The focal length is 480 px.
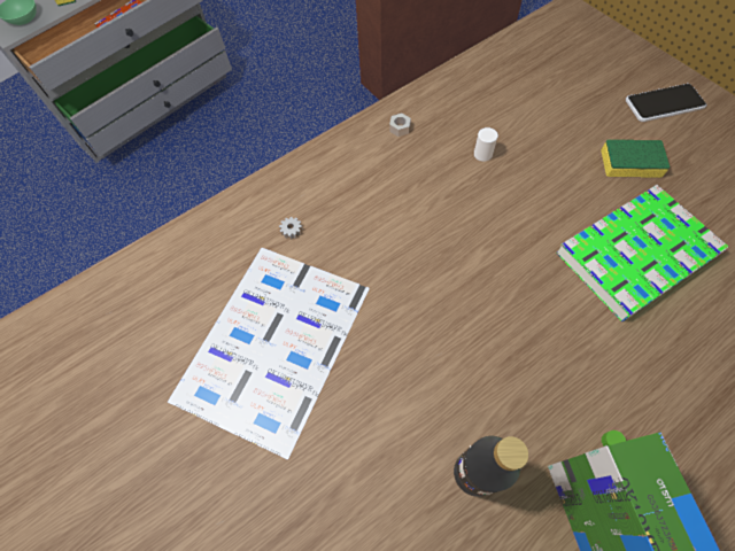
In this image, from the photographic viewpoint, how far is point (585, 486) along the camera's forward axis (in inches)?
22.35

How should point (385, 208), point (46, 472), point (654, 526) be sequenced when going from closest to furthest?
point (654, 526), point (46, 472), point (385, 208)

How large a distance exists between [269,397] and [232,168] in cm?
160.3

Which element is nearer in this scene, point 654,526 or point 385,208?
point 654,526

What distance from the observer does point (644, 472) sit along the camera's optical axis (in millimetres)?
481

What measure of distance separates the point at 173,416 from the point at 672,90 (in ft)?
3.682

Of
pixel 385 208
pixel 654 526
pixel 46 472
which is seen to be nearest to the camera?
pixel 654 526

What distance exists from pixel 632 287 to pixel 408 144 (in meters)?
0.481

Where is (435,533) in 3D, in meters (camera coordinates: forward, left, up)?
(0.645, -0.092, -0.346)

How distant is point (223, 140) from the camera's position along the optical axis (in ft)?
7.223

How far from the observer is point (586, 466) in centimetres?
55.3

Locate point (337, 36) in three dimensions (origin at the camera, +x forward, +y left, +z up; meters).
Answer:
(2.500, 0.159, 1.247)

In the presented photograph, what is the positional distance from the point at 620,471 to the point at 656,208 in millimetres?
530

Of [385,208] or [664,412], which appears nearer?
[664,412]

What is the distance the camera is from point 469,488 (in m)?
0.612

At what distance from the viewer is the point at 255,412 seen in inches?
28.60

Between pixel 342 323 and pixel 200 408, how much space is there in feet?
0.833

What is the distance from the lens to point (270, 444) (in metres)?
0.704

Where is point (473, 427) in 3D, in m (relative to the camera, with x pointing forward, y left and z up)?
(0.705, -0.156, -0.223)

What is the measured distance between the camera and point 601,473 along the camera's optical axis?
0.520 m

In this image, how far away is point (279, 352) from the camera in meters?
0.768

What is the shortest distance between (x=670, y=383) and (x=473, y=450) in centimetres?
37.6

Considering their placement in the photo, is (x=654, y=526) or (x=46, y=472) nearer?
(x=654, y=526)
